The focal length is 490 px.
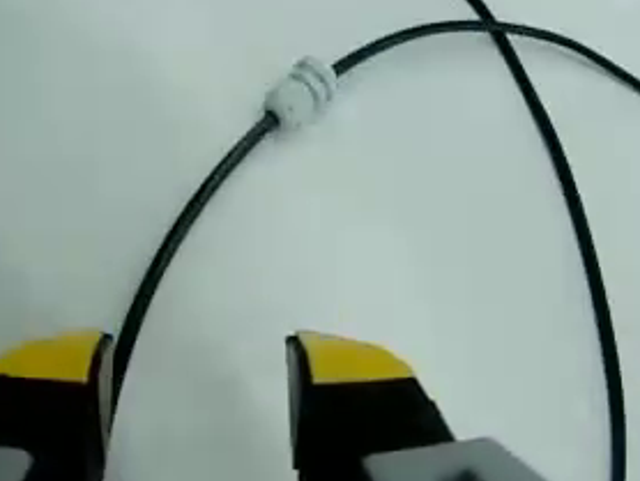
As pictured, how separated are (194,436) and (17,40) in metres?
0.205

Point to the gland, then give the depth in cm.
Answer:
(300,93), 20.2 cm

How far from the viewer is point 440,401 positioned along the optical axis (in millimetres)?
183

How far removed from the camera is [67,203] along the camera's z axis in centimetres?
17.7

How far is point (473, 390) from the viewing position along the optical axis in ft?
0.610

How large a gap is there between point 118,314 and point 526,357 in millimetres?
166

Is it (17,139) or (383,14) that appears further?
(383,14)

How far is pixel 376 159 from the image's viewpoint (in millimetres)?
209

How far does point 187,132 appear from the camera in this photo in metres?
0.197

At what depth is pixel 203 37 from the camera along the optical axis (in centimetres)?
21.3

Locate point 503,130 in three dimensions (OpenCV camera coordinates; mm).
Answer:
(93, -50, 227)

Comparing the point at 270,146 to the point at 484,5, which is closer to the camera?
the point at 270,146

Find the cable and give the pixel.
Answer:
[567, 192]

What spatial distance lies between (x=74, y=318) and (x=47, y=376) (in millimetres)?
87

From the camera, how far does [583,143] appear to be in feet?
0.773

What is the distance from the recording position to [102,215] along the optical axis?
0.587ft

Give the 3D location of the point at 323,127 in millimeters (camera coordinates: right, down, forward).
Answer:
(2, -49, 209)

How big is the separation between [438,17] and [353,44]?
0.059 meters

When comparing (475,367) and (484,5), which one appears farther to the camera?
(484,5)
